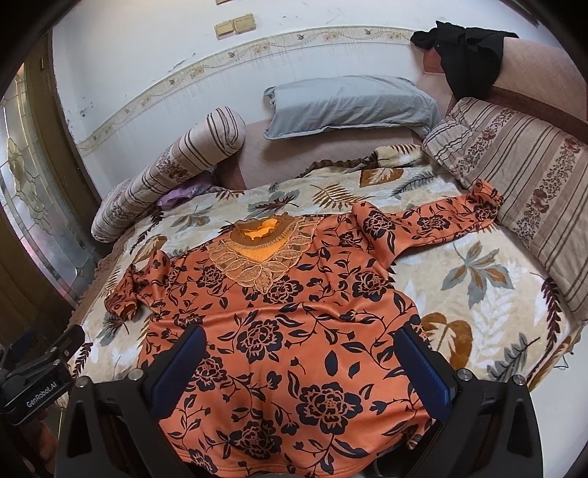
Prompt: What depth does the camera see point [355, 231] at?
Response: 18.0 inches

Prompt: what is distance of point [451, 232] to the camera
Response: 14.4 inches

Prompt: From the camera, how far is point [246, 68]?
Response: 26.8 inches

Prompt: From where this photo was taken, how far away is point [240, 113]?
Response: 32.4 inches

Prompt: Which one is more distant from the lens: point [425, 237] or point [337, 111]?
Response: point [337, 111]

Prompt: What's the camera depth reading for point [367, 70]?
Response: 27.3 inches

